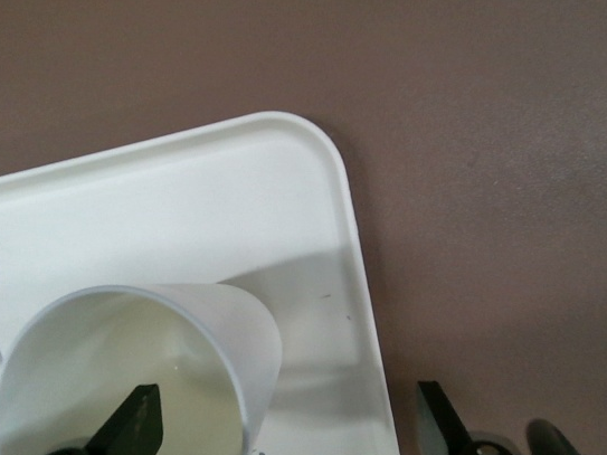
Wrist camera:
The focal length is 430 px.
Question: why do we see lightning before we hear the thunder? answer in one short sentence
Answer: light travels much faster than sound, so the flash reaches us first.

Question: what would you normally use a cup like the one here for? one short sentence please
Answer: it's normally used for holding drinks.

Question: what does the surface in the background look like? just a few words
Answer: a plain brown surface

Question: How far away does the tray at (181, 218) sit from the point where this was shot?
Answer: 20.4 cm

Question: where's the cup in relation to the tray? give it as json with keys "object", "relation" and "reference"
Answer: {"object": "cup", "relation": "on", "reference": "tray"}

